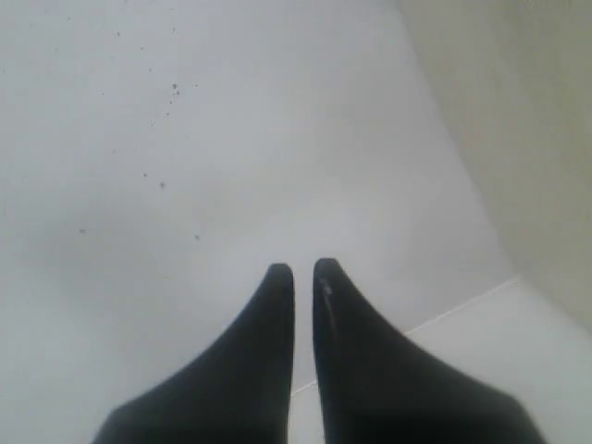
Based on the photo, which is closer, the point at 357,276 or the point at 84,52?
the point at 84,52

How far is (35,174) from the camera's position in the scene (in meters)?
0.553

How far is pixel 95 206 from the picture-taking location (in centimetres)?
57.4

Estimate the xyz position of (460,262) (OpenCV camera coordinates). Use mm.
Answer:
(248, 91, 683)

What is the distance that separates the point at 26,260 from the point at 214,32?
1.215 ft

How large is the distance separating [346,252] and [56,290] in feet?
1.280

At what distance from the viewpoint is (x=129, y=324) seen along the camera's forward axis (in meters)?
0.629

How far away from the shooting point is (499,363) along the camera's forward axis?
617mm

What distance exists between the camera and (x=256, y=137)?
1.894 ft

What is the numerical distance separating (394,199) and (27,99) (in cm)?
47.2

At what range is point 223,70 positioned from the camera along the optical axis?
1.798 feet

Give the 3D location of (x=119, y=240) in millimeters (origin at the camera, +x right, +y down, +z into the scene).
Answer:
(-225, 51, 591)

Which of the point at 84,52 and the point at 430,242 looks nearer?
the point at 84,52

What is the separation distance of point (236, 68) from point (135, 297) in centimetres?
33.0

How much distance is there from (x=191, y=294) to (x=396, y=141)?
348mm

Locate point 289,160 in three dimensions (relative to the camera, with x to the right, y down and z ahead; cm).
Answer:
(-0.6, -5.3, 59.3)

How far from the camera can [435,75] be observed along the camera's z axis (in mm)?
562

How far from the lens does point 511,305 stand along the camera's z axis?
2.180ft

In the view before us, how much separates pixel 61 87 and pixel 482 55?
45.3cm

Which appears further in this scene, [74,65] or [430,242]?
[430,242]

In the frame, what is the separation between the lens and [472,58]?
1.473 feet
